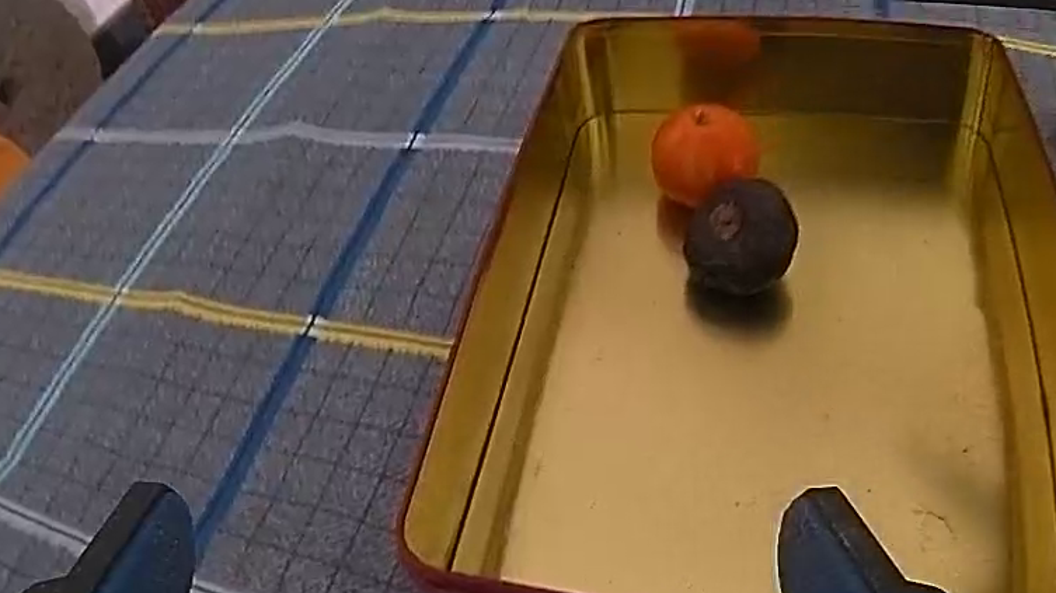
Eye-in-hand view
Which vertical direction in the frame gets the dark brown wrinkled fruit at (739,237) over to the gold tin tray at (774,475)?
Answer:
down
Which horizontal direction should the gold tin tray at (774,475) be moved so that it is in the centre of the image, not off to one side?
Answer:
left
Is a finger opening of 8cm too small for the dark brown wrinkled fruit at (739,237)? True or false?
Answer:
False
